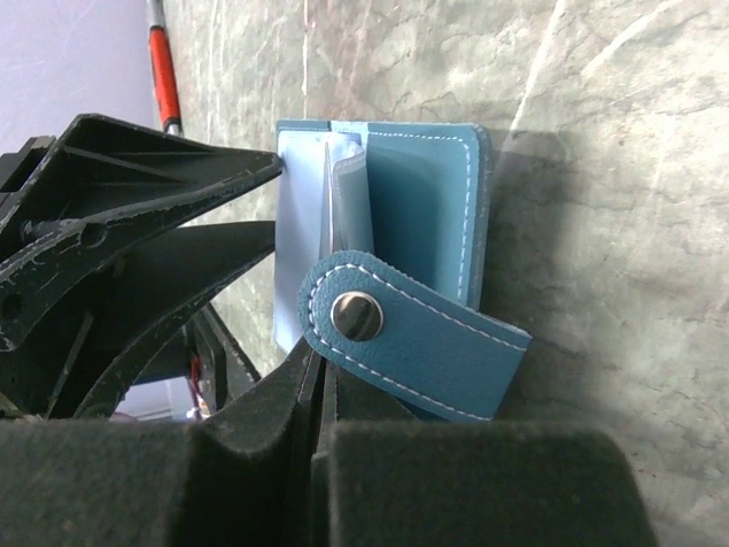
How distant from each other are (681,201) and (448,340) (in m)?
0.046

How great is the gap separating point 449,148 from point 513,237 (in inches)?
1.00

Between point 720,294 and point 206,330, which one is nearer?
point 720,294

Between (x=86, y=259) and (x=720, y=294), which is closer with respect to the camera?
(x=720, y=294)

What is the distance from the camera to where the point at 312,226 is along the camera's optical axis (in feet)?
0.614

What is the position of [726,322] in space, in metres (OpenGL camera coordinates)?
(0.057, -0.008, -0.079)

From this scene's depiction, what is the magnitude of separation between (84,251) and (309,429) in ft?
0.396

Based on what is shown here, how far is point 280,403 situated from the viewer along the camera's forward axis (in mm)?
85

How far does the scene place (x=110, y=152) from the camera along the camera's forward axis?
0.200 metres

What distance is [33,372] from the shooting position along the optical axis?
16.8cm

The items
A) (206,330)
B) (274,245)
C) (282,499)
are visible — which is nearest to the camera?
(282,499)

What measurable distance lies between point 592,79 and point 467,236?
0.124 feet

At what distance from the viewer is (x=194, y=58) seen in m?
0.388

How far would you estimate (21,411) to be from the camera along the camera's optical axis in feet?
0.533

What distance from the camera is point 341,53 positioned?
179 mm

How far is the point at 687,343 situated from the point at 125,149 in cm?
20.2

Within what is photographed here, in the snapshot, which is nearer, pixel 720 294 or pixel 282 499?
pixel 282 499

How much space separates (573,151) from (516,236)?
0.076 feet

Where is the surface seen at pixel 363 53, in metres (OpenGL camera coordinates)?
(-0.001, 0.073, -0.165)

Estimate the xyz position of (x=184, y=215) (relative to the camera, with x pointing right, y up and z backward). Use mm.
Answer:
(-67, 22, -183)

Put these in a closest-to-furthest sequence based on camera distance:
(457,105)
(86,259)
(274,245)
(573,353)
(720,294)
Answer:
1. (720,294)
2. (573,353)
3. (457,105)
4. (86,259)
5. (274,245)

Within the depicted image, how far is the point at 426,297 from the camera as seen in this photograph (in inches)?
3.87

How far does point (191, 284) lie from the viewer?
21.1 centimetres
